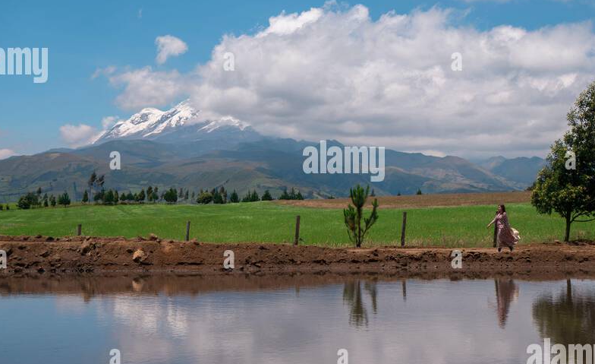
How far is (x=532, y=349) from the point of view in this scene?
11.1 metres

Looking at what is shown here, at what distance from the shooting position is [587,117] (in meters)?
31.9

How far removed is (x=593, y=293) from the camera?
17.9 metres

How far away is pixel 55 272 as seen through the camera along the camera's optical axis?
2648 cm

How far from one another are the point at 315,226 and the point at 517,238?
25880 millimetres

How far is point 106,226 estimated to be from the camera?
6045 cm

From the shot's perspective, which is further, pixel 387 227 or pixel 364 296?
pixel 387 227

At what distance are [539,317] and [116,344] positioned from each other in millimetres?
9092

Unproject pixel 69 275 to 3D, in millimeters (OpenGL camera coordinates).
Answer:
(-8781, -3625, -25654)

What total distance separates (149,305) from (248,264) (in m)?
9.35

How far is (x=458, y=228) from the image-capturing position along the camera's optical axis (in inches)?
1838

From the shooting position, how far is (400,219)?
56.3 meters

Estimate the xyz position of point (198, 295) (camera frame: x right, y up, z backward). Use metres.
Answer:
(-2.87, -3.31, -19.08)

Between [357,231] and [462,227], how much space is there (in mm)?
18088

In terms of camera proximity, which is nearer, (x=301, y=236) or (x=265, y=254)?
(x=265, y=254)

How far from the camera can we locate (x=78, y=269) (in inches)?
1045

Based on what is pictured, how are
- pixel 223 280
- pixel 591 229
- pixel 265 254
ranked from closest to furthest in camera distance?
pixel 223 280, pixel 265 254, pixel 591 229

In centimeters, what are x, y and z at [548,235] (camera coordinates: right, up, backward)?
(1458, -313, -3664)

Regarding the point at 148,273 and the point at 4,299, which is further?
the point at 148,273

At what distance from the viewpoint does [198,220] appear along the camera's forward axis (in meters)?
63.0

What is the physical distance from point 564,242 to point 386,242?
9499mm

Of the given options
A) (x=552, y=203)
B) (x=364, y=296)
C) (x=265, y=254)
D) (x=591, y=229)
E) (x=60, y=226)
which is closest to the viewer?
(x=364, y=296)

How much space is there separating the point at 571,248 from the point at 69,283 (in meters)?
20.8
